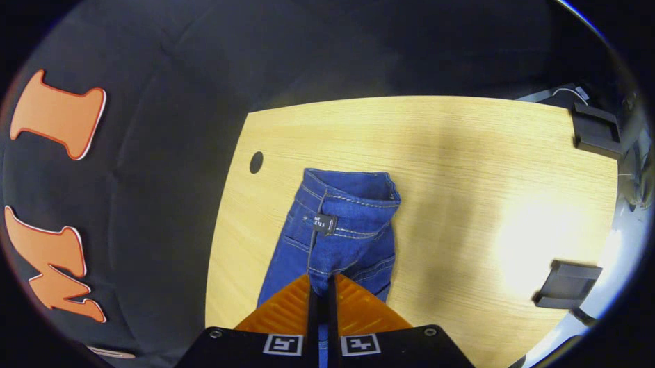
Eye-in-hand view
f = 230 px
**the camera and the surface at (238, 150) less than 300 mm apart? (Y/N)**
N.

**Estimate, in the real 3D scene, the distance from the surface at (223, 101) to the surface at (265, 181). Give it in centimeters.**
30 cm.

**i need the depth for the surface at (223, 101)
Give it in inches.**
21 in.

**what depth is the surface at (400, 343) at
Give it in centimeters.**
6 cm.

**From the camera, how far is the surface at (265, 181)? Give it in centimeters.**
46 cm.

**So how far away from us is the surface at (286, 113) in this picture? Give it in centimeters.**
48 cm.

